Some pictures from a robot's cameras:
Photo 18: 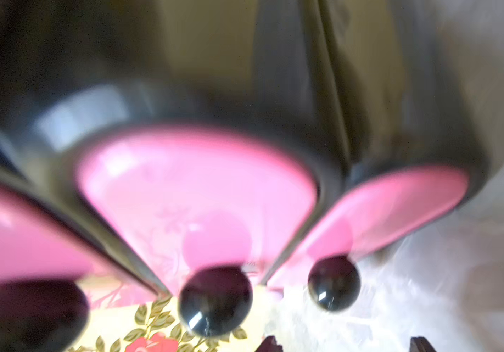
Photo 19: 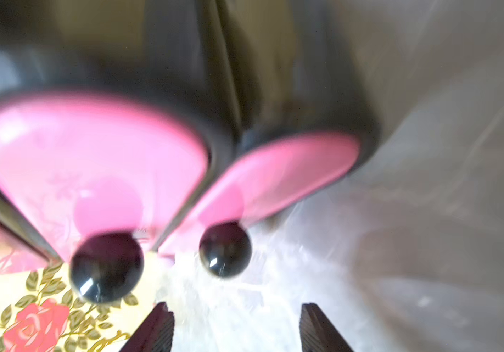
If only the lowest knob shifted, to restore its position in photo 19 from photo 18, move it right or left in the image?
left
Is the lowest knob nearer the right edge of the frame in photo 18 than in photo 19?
yes
